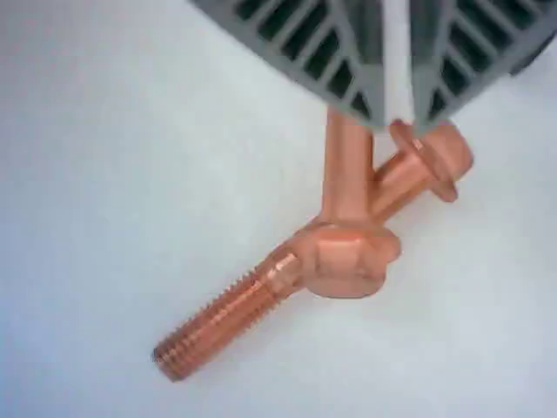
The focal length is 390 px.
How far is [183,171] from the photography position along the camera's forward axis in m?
0.170

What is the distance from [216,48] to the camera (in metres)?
0.158

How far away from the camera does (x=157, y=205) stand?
175 mm

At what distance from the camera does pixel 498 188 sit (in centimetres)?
16.7

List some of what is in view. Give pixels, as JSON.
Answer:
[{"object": "smooth-shafted bolt", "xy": [349, 174]}, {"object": "threaded bolt", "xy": [222, 318]}]

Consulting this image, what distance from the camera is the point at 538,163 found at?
163 millimetres

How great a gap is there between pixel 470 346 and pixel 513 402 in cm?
4.0

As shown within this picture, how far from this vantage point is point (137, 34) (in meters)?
0.157

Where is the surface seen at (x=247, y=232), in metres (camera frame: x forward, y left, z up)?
(0.176, 0.010, -0.013)

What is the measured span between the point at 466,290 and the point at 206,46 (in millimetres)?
153

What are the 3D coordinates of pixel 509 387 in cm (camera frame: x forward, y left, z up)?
(19.0, -11.5, -8.8)

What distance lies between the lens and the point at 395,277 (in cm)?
17.9

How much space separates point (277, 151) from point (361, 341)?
0.098 m

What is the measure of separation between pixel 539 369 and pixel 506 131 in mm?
116

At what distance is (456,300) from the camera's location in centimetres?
18.0
